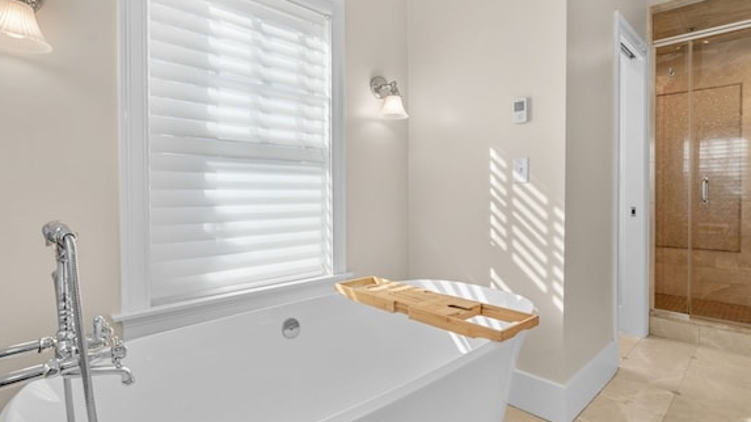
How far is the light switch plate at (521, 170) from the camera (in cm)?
202.9
